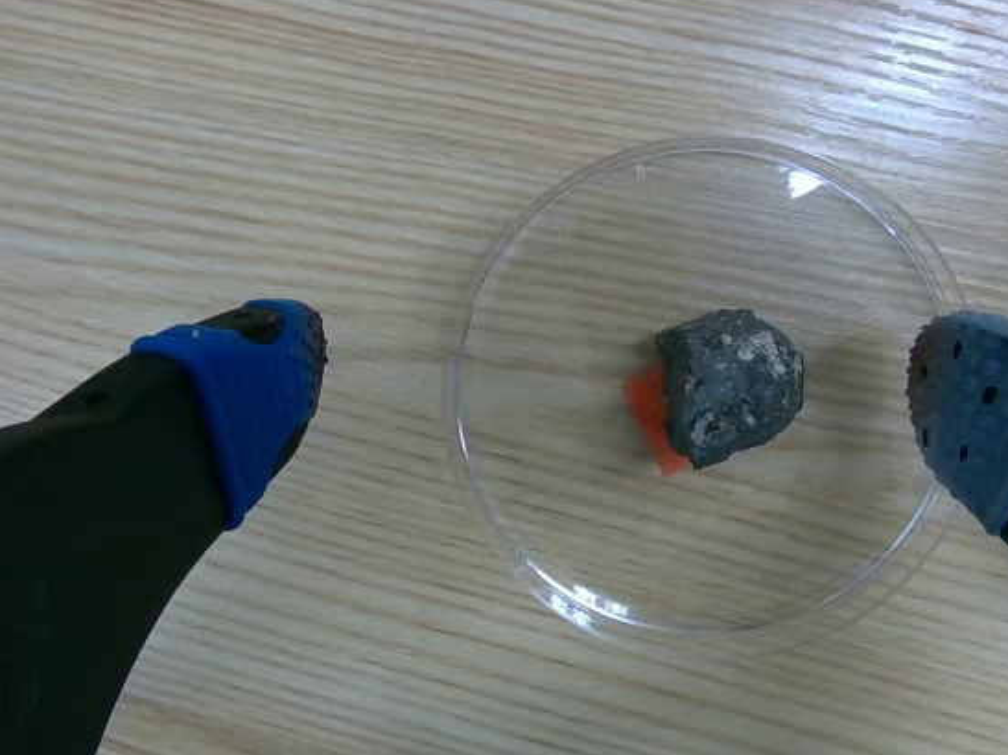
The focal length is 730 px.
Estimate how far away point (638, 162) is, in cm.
13.2
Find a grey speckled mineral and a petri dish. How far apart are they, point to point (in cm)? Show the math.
Grey speckled mineral: at (732, 365), depth: about 11.5 cm
Petri dish: at (756, 553), depth: about 13.6 cm
Gap across the image: about 3.8 cm
Depth gap = 13.6 - 11.5 = 2.1 cm
Total distance = sqrt(gap across the image^2 + depth gap^2) = sqrt(3.8^2 + 2.1^2) = 4.3 cm
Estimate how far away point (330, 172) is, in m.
0.136
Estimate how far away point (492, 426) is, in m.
0.137
